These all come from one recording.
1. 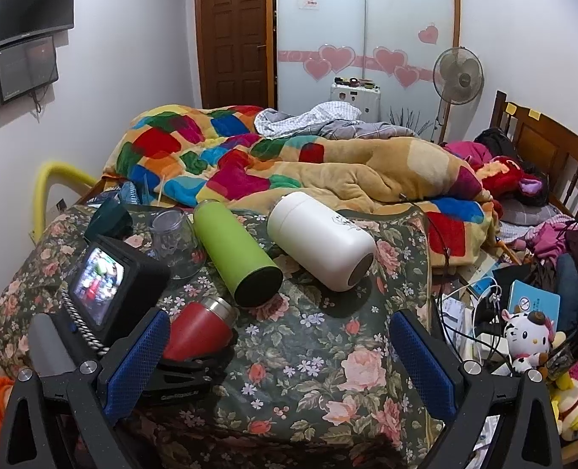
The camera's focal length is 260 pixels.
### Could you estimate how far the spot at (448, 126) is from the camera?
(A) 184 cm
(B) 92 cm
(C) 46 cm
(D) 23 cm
A

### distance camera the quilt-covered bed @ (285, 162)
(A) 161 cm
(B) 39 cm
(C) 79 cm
C

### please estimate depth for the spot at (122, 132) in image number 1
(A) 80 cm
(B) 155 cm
B

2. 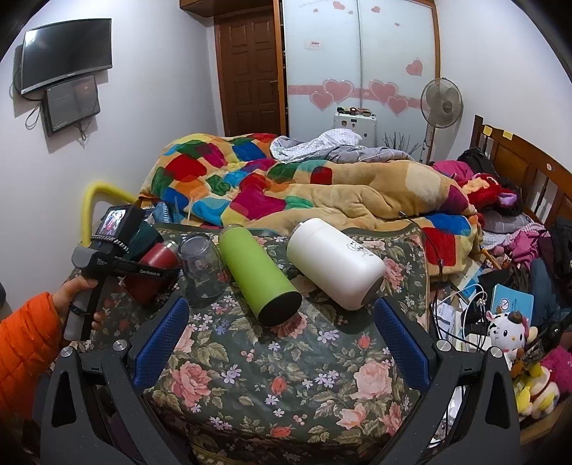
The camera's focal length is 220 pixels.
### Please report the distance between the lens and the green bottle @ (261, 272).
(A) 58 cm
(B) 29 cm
B

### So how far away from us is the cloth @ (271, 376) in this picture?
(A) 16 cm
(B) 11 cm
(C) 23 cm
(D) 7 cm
C

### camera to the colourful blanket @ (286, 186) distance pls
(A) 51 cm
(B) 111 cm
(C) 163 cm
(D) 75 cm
D

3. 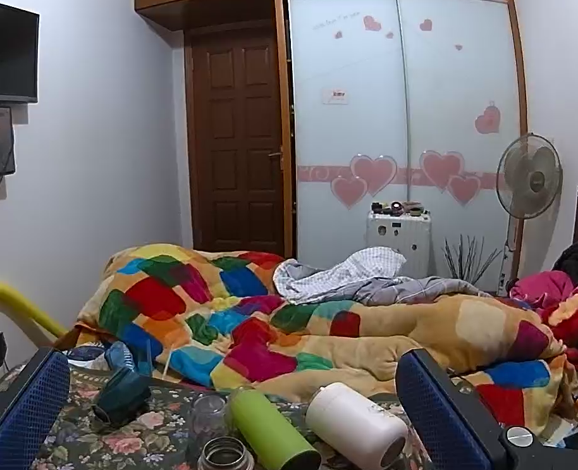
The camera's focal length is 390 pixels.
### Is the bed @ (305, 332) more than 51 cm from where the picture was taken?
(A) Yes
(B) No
A

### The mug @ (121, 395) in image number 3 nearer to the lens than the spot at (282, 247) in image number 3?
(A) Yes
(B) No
A

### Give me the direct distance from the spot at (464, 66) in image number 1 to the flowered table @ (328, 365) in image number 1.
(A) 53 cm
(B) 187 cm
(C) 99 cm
B

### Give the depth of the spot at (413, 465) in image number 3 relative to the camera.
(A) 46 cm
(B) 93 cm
A

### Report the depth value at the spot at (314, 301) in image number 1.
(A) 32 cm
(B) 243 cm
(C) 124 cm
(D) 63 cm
A

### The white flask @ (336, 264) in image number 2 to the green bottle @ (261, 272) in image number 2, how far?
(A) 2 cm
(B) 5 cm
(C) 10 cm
C

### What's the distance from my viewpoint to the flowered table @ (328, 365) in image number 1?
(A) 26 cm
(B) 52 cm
A

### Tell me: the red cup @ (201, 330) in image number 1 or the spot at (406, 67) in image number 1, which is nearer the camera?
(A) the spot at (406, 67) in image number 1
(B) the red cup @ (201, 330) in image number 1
B

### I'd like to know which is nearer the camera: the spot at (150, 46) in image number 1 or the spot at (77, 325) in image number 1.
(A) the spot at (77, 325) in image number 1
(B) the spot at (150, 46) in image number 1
A

